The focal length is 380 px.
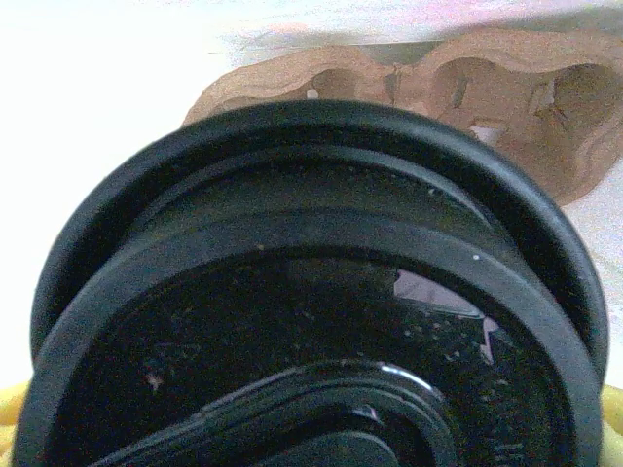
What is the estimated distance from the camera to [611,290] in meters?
0.285

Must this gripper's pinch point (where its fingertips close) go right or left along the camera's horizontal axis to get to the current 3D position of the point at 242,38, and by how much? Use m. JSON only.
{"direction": "left", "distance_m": 0.041}

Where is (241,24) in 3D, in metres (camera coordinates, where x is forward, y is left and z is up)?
(0.221, 0.039, 0.121)

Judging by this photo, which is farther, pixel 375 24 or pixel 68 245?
pixel 375 24

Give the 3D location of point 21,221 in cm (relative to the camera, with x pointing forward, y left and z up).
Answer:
(28.3, 21.5, 0.9)

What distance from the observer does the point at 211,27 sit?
0.729ft

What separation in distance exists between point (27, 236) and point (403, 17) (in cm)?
30.4

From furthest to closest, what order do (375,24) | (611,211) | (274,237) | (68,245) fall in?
(611,211)
(375,24)
(68,245)
(274,237)

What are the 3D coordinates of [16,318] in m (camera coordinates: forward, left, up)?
(0.324, 0.251, -0.073)

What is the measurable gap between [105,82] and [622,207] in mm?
349

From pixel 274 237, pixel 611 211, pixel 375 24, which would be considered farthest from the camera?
pixel 611 211

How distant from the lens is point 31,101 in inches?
9.60

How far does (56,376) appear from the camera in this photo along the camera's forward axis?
0.183 ft

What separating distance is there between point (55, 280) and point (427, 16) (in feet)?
0.729

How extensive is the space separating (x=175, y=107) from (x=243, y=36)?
0.062 metres

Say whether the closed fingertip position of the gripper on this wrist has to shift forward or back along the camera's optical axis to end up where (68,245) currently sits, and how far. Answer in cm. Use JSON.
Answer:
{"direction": "back", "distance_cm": 2.2}

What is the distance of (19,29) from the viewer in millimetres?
226

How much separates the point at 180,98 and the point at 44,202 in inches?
5.23

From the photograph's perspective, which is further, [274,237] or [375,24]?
[375,24]

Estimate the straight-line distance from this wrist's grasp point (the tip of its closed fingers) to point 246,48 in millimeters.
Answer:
199

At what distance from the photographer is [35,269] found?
302mm

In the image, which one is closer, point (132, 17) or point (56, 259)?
point (56, 259)

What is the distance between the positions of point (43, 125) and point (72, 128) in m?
0.019

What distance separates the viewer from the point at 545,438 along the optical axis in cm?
6.1

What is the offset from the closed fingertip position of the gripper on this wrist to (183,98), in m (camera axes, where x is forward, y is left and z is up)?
(0.146, 0.081, 0.119)

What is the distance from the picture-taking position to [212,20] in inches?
8.68

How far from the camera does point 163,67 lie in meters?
0.232
